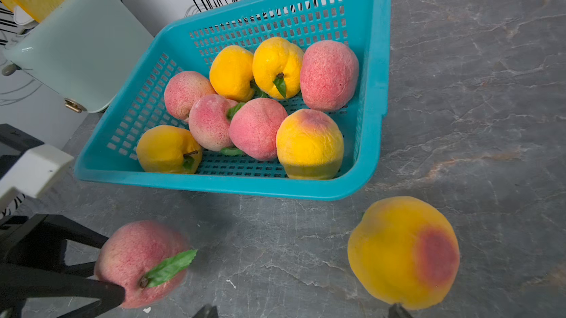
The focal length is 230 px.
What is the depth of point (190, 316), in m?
0.25
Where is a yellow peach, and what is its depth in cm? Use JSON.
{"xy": [402, 245], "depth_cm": 15.0}
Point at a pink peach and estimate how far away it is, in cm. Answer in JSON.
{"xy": [258, 118], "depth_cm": 25.8}
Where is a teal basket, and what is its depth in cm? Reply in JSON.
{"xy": [337, 7], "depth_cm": 28.9}
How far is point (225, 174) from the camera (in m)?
0.32
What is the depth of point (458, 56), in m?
0.29
